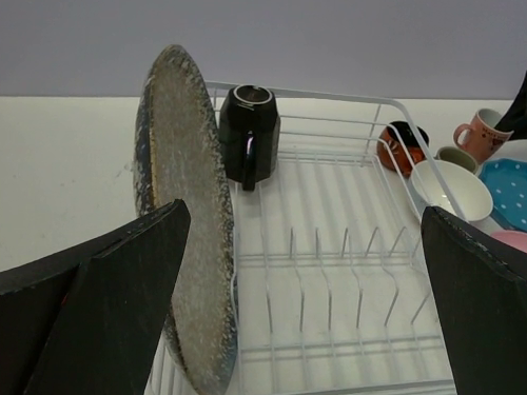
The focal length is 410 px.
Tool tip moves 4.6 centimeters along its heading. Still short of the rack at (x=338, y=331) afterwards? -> yes
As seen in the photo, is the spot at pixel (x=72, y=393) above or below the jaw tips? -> below
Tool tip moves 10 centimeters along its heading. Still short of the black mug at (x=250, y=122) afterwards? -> yes
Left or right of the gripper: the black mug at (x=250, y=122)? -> left
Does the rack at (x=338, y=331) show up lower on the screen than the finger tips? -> yes
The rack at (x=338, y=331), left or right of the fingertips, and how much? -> 25 millimeters right
